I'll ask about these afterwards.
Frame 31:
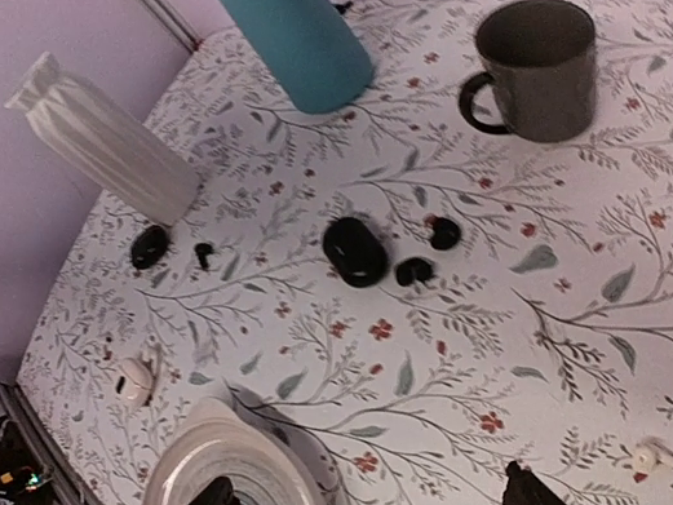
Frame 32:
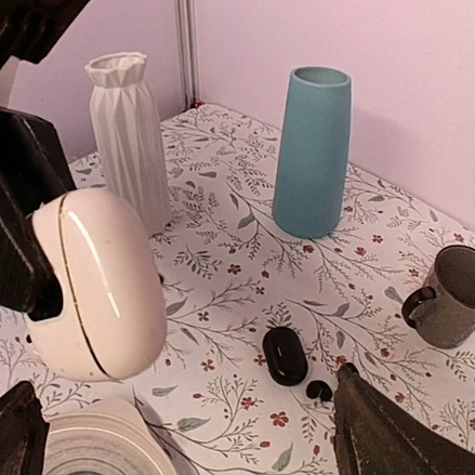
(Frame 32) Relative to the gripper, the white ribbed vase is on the left.
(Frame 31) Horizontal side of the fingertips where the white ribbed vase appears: left
